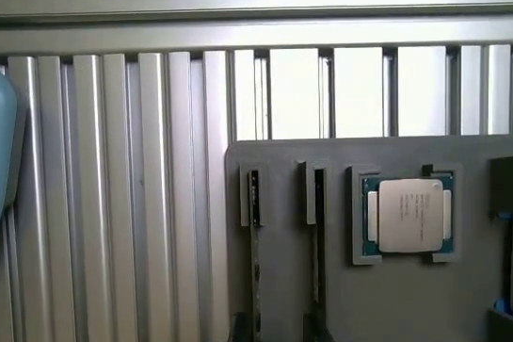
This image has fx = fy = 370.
<question>Ignore everything else; how wide is the processor chip located at (411, 227)?
A. 0.169m
B. 0.039m
C. 0.081m</question>
<answer>B.</answer>
<question>how far away is the grey holder plate from the camera in this shot
A. 0.391m
B. 0.231m
C. 0.136m
D. 0.080m</question>
<answer>B.</answer>
<question>How far does the camera sit from the processor chip located at (411, 227)?
A. 0.214m
B. 0.127m</question>
<answer>A.</answer>
